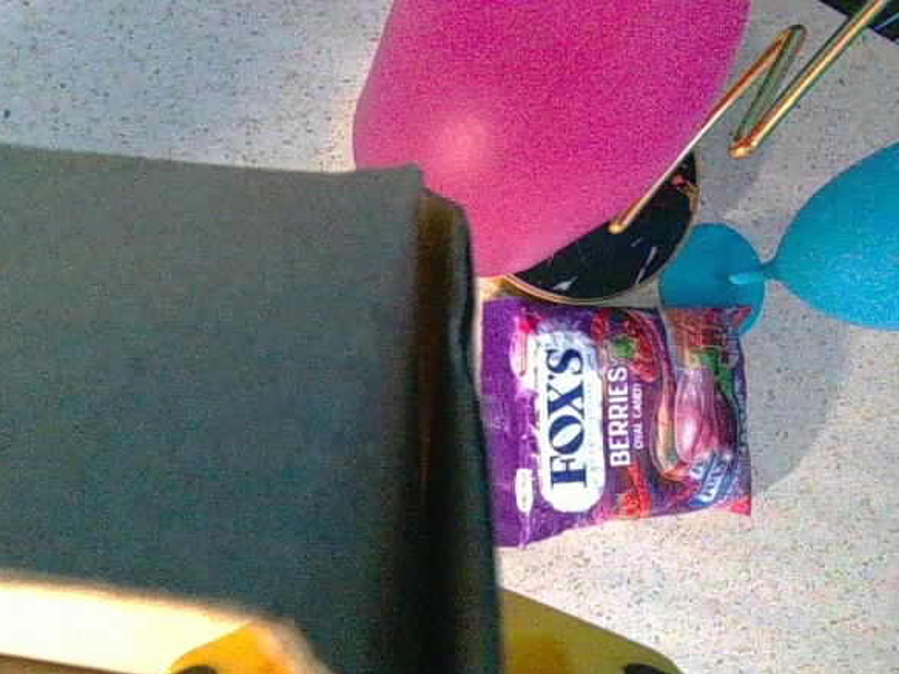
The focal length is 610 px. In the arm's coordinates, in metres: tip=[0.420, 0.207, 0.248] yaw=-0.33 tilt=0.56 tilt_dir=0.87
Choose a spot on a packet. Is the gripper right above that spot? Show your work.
Packet: pixel (612, 407)
Spot straight below the gripper: (317, 467)
Error right in the picture ~ 0.154 m
Error up in the picture ~ 0.029 m
Picture right, in the arm's axes = (cos(yaw), sin(yaw)) = (cos(-0.33), sin(-0.33)) = (0.946, -0.324)
Picture up, in the arm's axes = (-sin(yaw), cos(yaw)) = (0.324, 0.946)
Move = error right * picture right + error up * picture up = 0.154 * (0.946, -0.324) + 0.029 * (0.324, 0.946) = (0.155, -0.022) m
New position = tip + move = (0.420, 0.207) + (0.155, -0.022) = (0.575, 0.185) m
Length of the move = sqrt(0.155**2 + (-0.022)**2) = 0.157 m
Lined up (within 0.02 m)? 0.157 >= 0.02, so no
